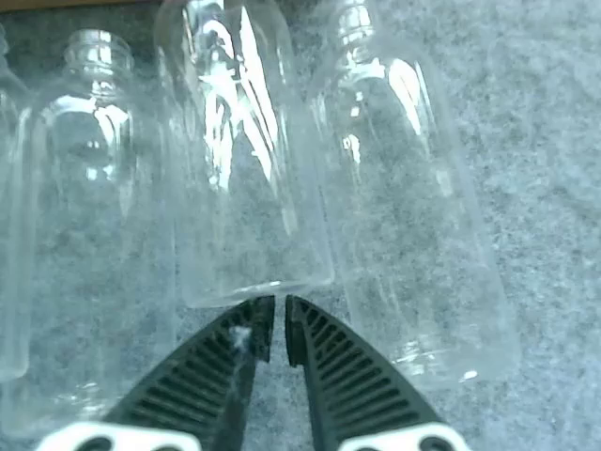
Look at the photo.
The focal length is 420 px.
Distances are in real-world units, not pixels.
The distance separating the point at (369, 358) and the point at (516, 404) is roughly 68 mm.
The actual distance between the point at (394, 252) and the point at (236, 156) is close to 64 mm.
The point at (293, 199) appears at a camera distance of 145 mm.
Between the point at (343, 334) and the point at (139, 62), the one that lies farther from the camera is the point at (139, 62).
Checking the point at (369, 358) against the point at (236, 156), the one with less depth is the point at (369, 358).
The point at (516, 404) lies at roughly 134 mm from the camera.
Measured from the camera, the point at (394, 252) is 142 mm away.
